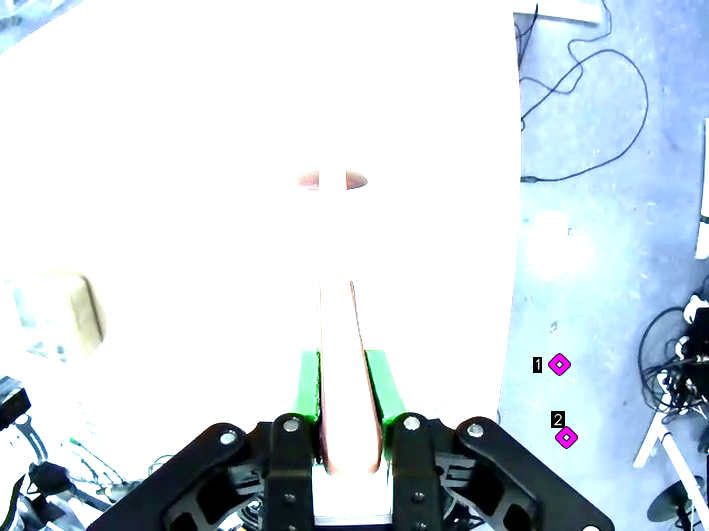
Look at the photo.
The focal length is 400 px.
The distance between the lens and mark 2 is 1227 millimeters.
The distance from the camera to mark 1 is 1150 millimeters.
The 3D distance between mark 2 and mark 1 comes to 329 millimeters.
